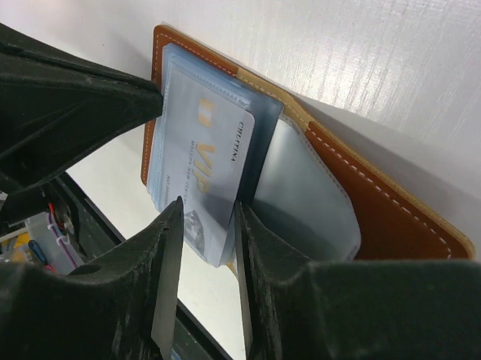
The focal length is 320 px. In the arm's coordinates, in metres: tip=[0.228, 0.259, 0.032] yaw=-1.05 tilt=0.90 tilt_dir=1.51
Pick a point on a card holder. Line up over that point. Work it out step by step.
Card holder: pixel (400, 228)
Going straight down, the gripper lands at: (215, 204)
Gap right in the image: about 0.075 m
Gap up in the image: about 0.019 m, after correcting for the viewing angle (in raw pixels, the point is below the landing spot)
Image right, in the arm's axes = (cos(yaw), sin(yaw)) = (cos(-1.05), sin(-1.05)) = (0.498, -0.867)
Image up, in the arm's axes = (-sin(yaw), cos(yaw)) = (0.867, 0.498)
Move = gap right * image right + gap up * image up = 0.075 * (0.498, -0.867) + 0.019 * (0.867, 0.498) = (0.054, -0.056) m
New position = tip + move = (0.228, 0.259) + (0.054, -0.056) = (0.282, 0.203) m
Distance to move = sqrt(0.054^2 + (-0.056)^2) = 0.078 m
Already lined up (within 0.02 m)? 0.078 >= 0.02, so no
